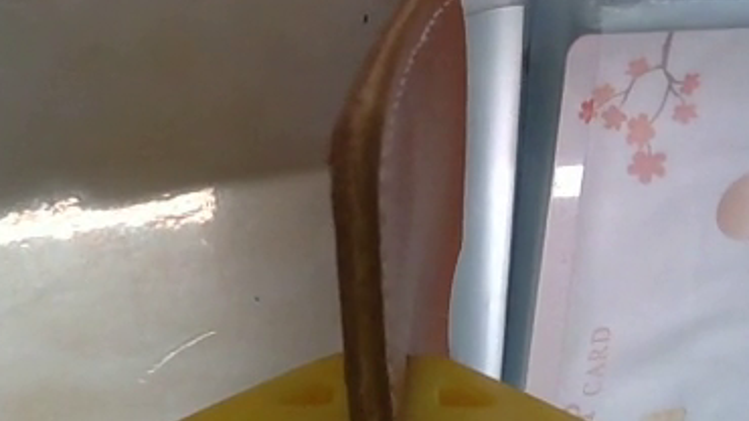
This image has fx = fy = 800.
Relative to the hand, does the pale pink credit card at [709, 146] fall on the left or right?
right
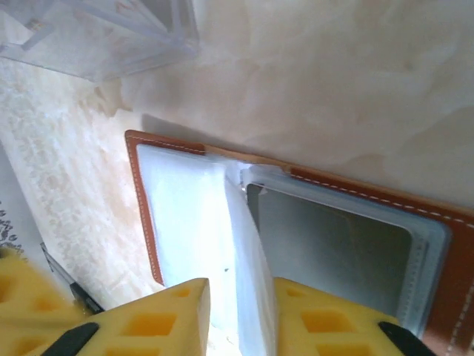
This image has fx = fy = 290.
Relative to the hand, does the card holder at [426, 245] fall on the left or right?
right
